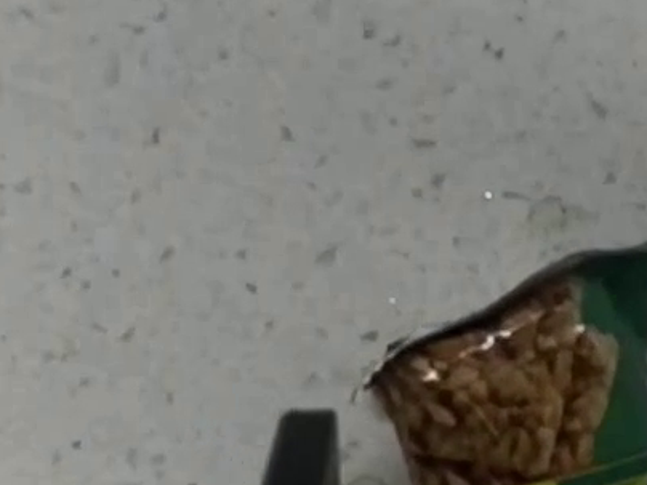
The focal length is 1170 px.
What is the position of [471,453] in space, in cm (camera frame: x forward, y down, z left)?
(18.5, 3.4, -2.4)

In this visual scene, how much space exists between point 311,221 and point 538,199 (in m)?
0.040

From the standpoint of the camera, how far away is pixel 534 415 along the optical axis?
18.3cm

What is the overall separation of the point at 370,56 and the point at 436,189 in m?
0.025

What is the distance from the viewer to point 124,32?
0.212m

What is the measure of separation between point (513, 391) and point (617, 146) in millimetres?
47

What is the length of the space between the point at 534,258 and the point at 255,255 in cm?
5.0

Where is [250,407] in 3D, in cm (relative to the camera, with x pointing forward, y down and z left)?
(21.5, 3.0, 1.3)

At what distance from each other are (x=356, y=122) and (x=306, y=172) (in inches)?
0.49

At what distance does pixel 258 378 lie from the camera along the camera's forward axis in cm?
21.4

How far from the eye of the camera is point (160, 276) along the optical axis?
0.215 m

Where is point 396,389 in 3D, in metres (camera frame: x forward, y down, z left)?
(0.189, 0.024, -0.012)

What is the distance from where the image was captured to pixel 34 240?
21.9 cm

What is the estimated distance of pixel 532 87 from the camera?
0.199 metres

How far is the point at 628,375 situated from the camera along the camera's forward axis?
183 millimetres

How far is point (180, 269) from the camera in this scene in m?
0.214

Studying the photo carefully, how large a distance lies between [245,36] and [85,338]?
0.205 ft

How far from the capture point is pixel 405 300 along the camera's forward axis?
0.207 metres
